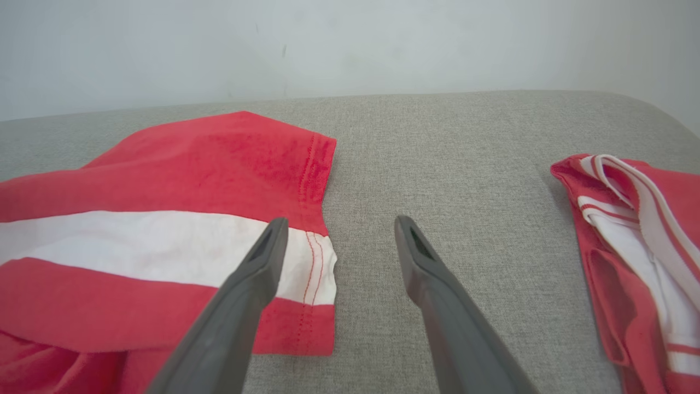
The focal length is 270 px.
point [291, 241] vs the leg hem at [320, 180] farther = the leg hem at [320, 180]
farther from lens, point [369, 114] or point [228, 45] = point [228, 45]
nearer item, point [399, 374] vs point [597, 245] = point [399, 374]
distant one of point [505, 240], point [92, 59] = point [92, 59]
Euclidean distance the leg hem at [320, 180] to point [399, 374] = 13 cm
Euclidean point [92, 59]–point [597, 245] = 71 cm
